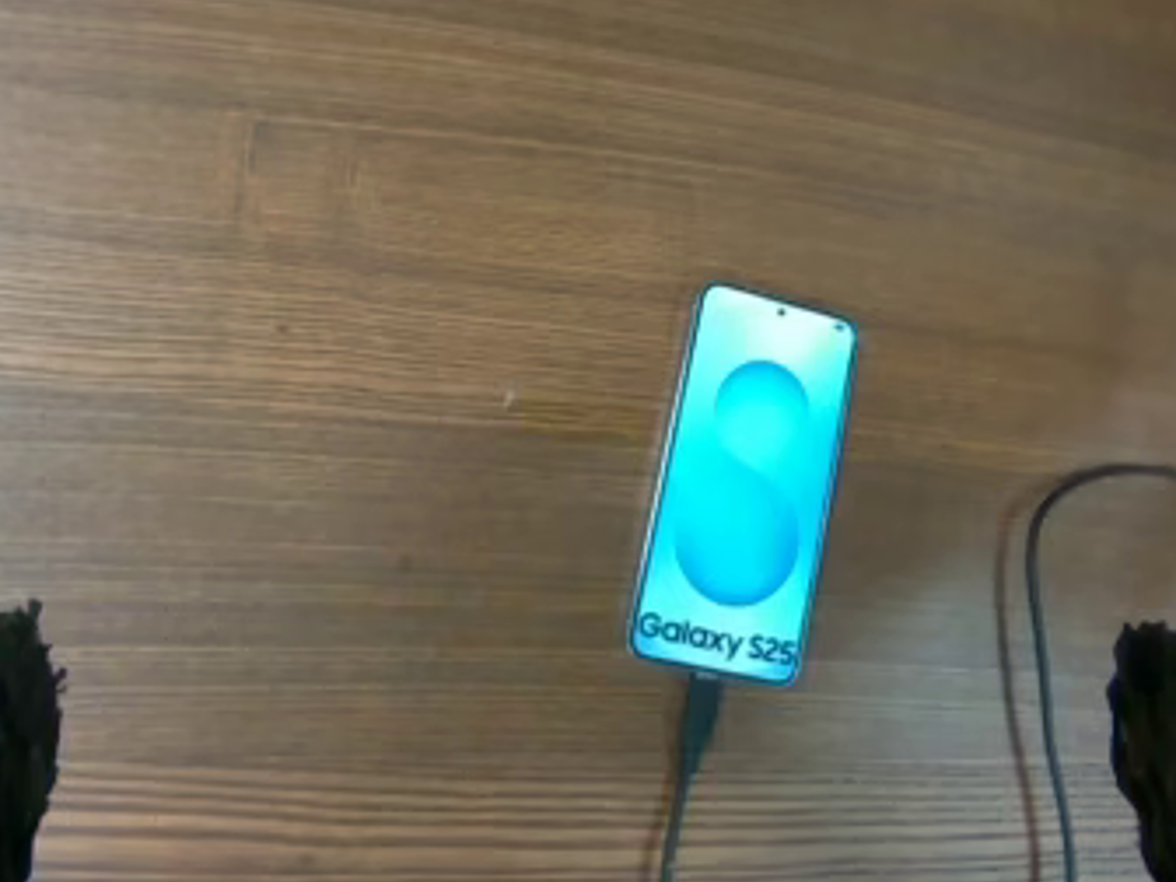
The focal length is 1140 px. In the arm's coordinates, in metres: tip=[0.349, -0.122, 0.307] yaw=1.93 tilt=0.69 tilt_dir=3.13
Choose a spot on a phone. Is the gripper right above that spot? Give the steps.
Phone: pixel (757, 421)
Where the gripper would land: (341, 533)
Error right in the picture ≈ 0.157 m
Error up in the picture ≈ 0.043 m
Picture right, in the arm's axes = (cos(yaw), sin(yaw)) = (cos(1.93), sin(1.93)) = (-0.352, 0.936)
Picture up, in the arm's axes = (-sin(yaw), cos(yaw)) = (-0.936, -0.352)
Move = error right × picture right + error up × picture up = 0.157 × (-0.352, 0.936) + 0.043 × (-0.936, -0.352) = (-0.096, 0.132) m
New position = tip + move = (0.349, -0.122) + (-0.096, 0.132) = (0.253, 0.010) m
Distance to move = √((-0.096)² + 0.132²) = 0.163 m
Lined up (within 0.02 m)? 0.163 ≥ 0.02, so no
